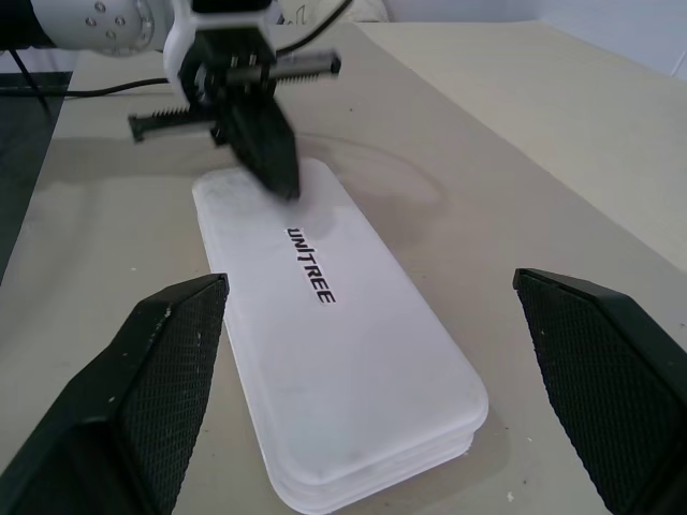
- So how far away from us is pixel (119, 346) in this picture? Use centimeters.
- Around 6.5 cm.
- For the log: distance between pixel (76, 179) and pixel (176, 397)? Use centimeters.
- Just about 29.4 cm.
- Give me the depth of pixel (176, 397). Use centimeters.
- The camera is 7.1 cm from pixel (176, 397).
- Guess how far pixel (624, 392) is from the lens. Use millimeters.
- That's 65 mm.
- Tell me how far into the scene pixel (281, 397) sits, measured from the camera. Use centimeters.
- That's 15.9 cm.
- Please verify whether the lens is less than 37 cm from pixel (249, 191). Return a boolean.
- True
